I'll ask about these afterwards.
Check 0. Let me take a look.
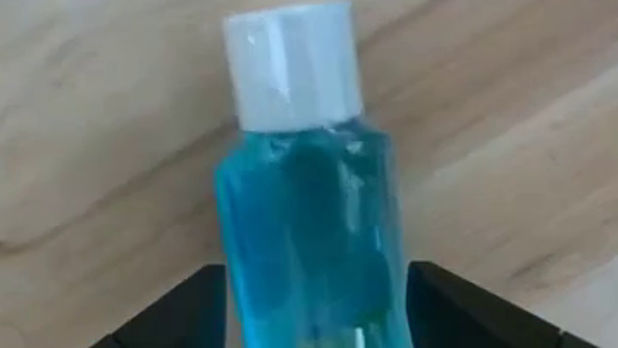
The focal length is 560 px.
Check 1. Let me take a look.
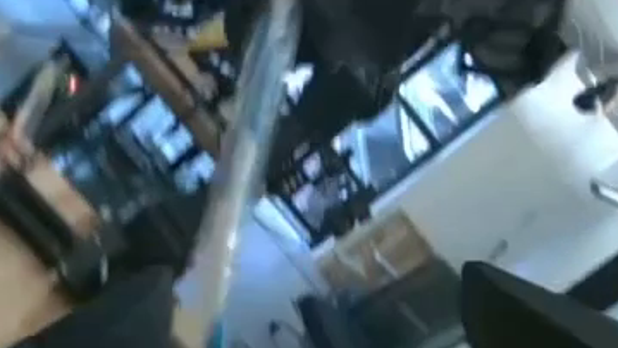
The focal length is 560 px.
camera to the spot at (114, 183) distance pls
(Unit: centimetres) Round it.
266cm
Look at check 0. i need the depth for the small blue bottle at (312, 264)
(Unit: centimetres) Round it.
10cm
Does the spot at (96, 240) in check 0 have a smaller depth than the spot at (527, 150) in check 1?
Yes
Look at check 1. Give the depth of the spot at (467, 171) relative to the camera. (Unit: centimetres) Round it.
463cm
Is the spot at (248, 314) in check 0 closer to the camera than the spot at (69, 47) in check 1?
Yes
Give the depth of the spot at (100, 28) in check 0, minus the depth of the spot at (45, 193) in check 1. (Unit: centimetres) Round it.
-62cm
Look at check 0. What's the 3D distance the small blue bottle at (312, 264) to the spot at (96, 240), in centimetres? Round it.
5cm
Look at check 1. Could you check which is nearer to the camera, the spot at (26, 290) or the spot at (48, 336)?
The spot at (48, 336)
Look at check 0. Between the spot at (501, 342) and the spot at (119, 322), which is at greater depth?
The spot at (119, 322)
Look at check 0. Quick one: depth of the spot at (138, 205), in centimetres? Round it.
11cm
